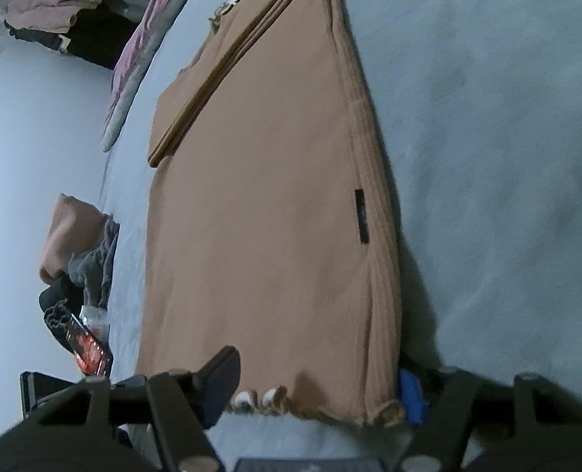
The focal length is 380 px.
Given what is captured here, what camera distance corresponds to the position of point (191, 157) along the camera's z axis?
385 millimetres

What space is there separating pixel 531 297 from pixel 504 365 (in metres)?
0.022

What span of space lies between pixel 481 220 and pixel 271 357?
12.2 cm

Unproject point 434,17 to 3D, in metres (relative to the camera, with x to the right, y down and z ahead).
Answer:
(0.067, -0.107, 0.148)

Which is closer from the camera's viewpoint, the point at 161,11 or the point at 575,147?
the point at 575,147

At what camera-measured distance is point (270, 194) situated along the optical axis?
0.222m

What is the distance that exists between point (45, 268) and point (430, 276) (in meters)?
0.993

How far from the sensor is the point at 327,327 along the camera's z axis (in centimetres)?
15.5

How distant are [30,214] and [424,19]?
2192 millimetres

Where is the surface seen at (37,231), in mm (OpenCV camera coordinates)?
(-1400, -55, 1726)

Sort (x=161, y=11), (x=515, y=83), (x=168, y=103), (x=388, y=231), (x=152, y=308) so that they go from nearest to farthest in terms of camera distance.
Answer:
(x=515, y=83) → (x=388, y=231) → (x=152, y=308) → (x=168, y=103) → (x=161, y=11)

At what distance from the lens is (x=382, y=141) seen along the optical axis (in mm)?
163

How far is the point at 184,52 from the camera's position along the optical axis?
0.644 meters

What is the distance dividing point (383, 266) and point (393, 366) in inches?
1.49

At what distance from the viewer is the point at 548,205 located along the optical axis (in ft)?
0.312

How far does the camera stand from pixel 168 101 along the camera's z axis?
19.04 inches

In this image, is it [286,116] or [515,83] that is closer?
[515,83]

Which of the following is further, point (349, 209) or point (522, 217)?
point (349, 209)

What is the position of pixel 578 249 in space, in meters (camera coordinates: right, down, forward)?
(0.082, 0.002, 0.085)

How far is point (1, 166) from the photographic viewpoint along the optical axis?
1.691 metres

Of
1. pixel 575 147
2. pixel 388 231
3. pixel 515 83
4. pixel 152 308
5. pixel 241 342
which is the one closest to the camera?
pixel 575 147

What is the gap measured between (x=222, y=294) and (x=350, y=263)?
4.76 inches

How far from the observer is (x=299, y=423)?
0.166 metres
